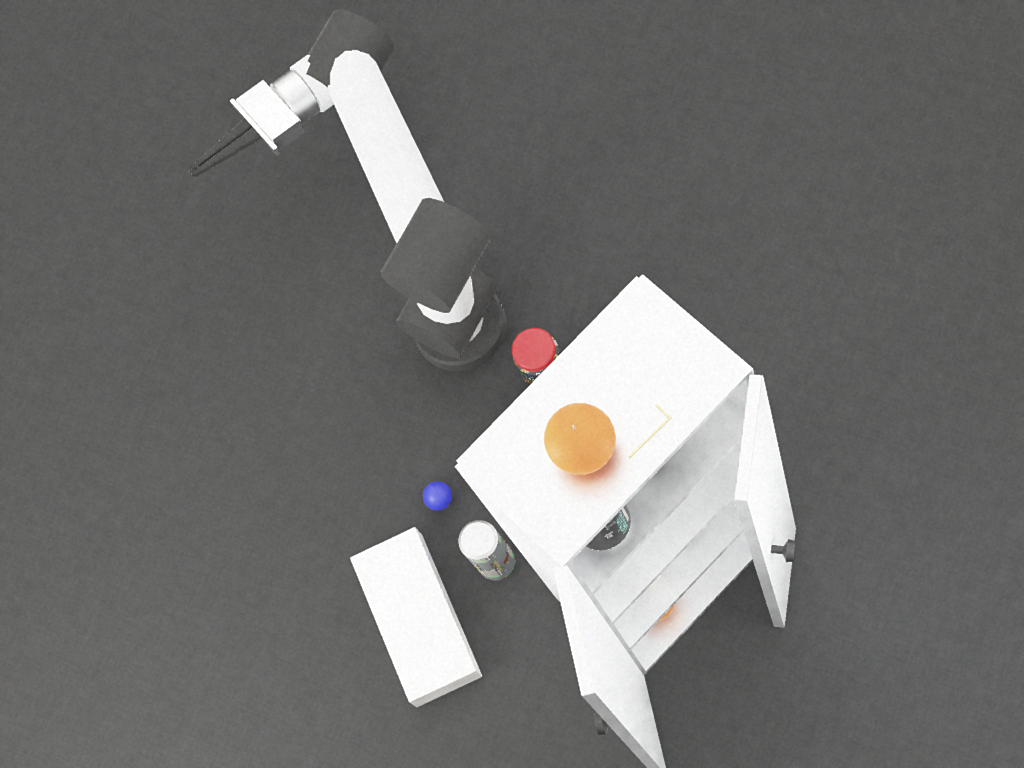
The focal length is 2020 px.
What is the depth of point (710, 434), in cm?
226.7
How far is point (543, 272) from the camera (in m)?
2.91
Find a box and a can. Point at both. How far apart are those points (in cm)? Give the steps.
Box: pixel (415, 617), depth ≈ 273.5 cm
Can: pixel (486, 550), depth ≈ 265.3 cm
Gap across the image ≈ 13.8 cm
Depth gap = 273.5 − 265.3 = 8.2 cm
Total distance = √(gap across the image² + depth gap²) = √(13.8² + 8.2²) = 16.1 cm
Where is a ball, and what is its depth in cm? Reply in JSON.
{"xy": [437, 495], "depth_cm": 279.0}
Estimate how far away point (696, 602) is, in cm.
270.5
